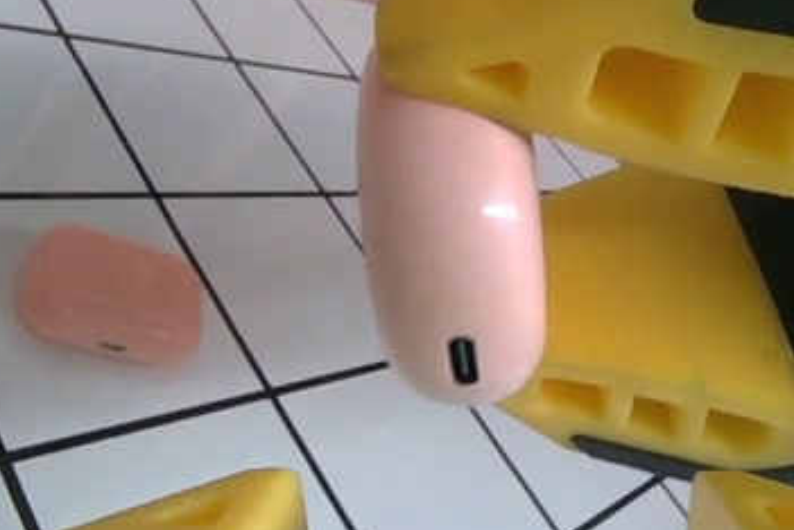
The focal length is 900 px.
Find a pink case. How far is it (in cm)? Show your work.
Location: (451, 238)
Edge pixels: (360, 233), (541, 221)
Span in the image = sqrt((541 - 360)**2 + (233 - 221)**2) = 181 px
Real span ~ 2.0 cm
Depth = focal length * real span / span in the image = 900 * 2.0 / 181 = 9.9 cm
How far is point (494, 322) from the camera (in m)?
0.098
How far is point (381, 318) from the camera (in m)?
0.103
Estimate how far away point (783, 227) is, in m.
0.149
